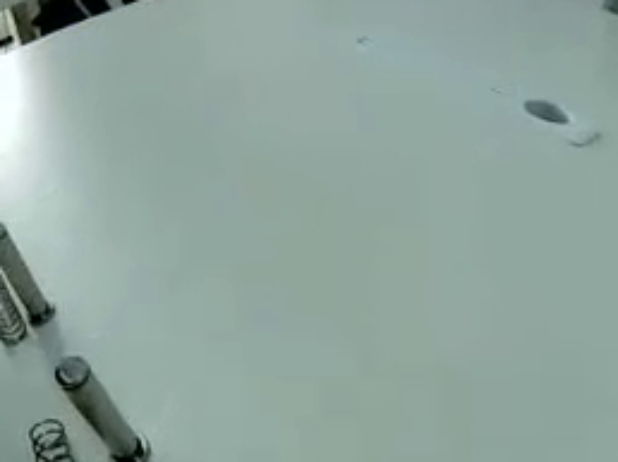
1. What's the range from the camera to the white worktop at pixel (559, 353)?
20.0 centimetres
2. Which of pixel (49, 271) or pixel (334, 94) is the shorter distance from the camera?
pixel (49, 271)
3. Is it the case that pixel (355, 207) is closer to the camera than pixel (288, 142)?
yes
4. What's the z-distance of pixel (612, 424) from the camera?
17.0 centimetres
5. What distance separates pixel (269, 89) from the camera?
41.3 centimetres
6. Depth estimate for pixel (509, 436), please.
17.1 centimetres
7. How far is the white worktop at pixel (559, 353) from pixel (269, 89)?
30.9 centimetres
